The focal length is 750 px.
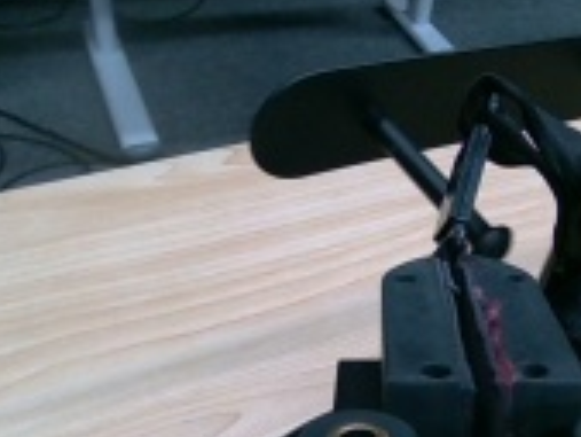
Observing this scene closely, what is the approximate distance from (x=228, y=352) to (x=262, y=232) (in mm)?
80

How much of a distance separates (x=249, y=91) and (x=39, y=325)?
4.162 feet

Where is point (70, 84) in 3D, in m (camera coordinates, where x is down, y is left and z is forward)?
(-0.262, 0.430, 1.569)

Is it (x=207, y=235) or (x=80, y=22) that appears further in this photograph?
(x=80, y=22)

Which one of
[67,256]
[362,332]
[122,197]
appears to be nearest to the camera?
[362,332]

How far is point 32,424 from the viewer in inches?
12.10

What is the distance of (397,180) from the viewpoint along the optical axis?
43.1cm

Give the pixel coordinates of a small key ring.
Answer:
(469, 184)

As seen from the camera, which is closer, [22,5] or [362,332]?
[362,332]

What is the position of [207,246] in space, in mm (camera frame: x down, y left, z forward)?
(15, 40, 385)

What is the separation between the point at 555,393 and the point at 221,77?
1567 mm

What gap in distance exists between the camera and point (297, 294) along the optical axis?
0.36 metres

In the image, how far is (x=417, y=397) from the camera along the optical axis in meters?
0.08

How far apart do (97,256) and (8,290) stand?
43 millimetres

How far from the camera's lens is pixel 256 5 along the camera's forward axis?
1837mm

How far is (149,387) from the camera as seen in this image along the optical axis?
322mm

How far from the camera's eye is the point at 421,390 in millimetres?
76

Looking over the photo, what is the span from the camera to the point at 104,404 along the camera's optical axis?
1.035ft
